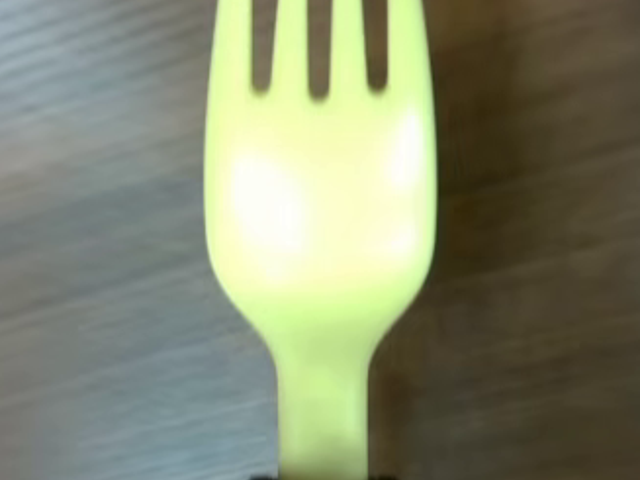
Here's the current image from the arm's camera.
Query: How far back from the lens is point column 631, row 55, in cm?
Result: Roughly 9.9 centimeters from the viewpoint.
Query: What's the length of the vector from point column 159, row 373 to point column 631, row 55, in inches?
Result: Somewhere around 4.0 inches.
